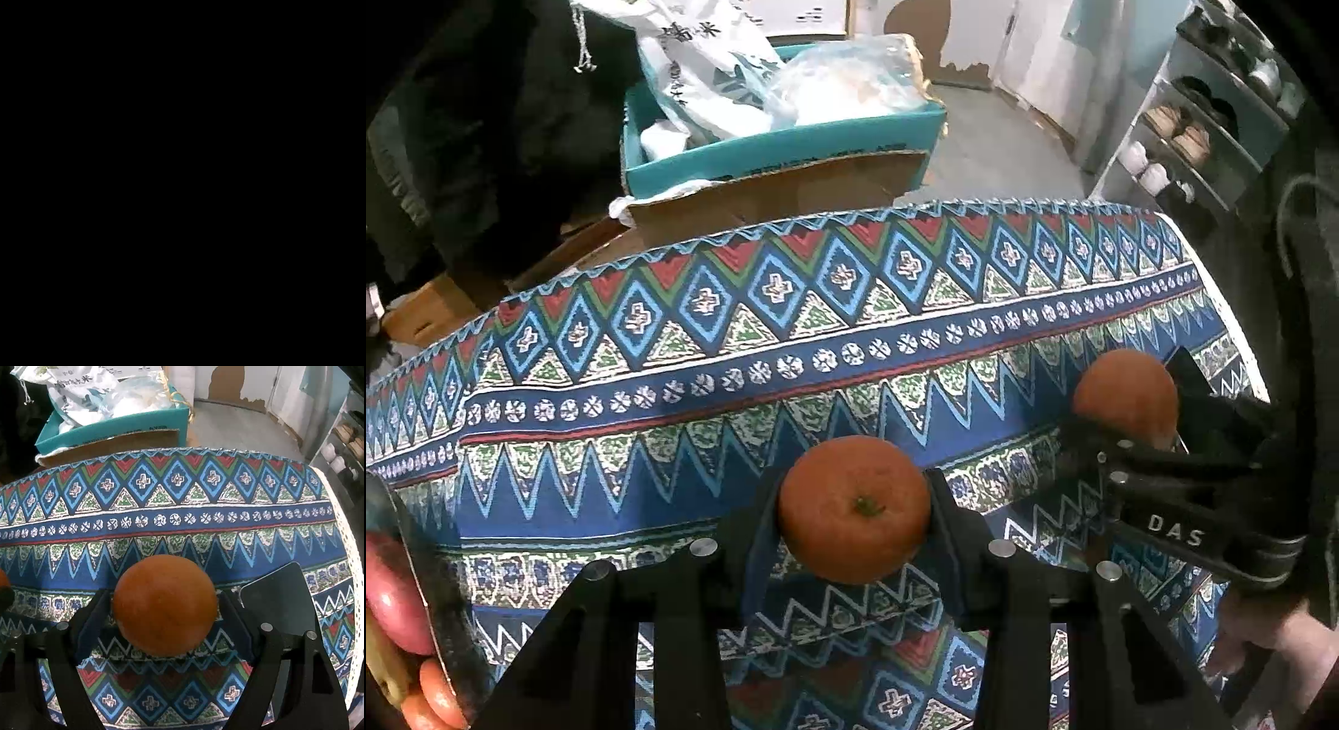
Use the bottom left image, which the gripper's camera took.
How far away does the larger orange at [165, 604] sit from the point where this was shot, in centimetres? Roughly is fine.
9 centimetres

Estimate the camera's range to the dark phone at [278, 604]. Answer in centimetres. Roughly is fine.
13 centimetres

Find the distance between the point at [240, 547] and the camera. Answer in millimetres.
157 millimetres

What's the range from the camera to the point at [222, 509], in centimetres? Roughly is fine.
16 centimetres

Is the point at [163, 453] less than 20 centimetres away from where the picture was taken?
yes

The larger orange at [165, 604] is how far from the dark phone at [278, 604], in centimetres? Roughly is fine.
11 centimetres

